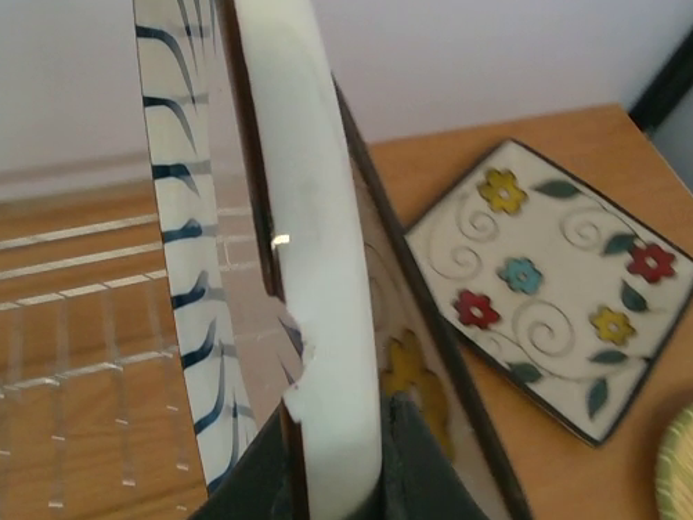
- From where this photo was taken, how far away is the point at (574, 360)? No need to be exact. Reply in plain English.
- The camera sees the point at (574, 360) at a depth of 16 inches.
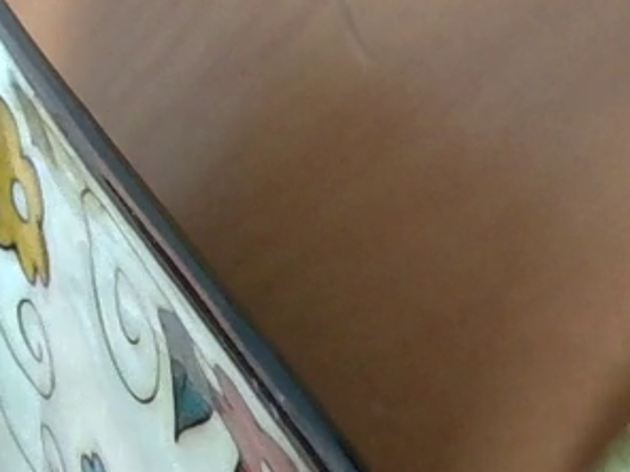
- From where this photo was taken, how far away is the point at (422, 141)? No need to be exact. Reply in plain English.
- The camera sees the point at (422, 141) at a depth of 8 inches.
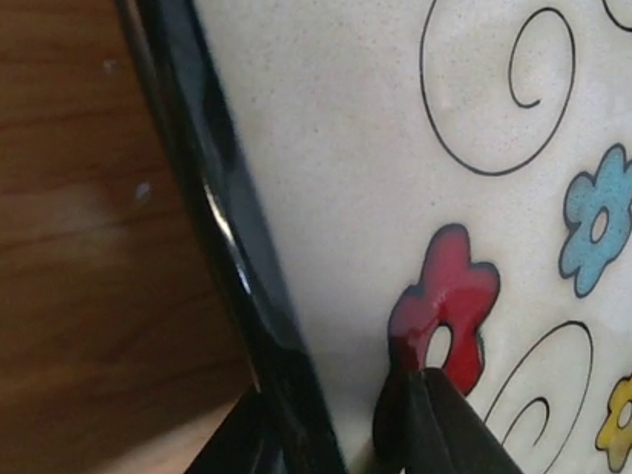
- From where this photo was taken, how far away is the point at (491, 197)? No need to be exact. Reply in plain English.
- The camera sees the point at (491, 197) at a depth of 4 inches.
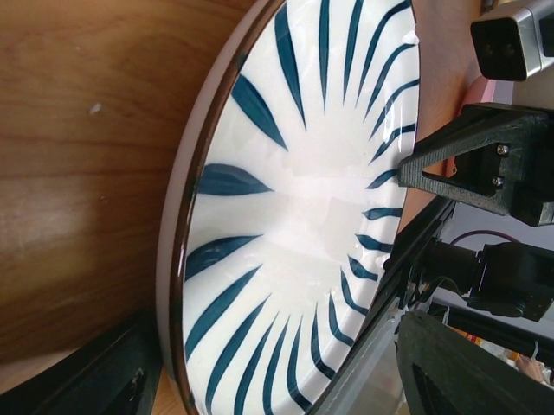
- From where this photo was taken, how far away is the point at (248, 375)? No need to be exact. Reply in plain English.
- The camera sees the point at (248, 375) at a depth of 6 inches.
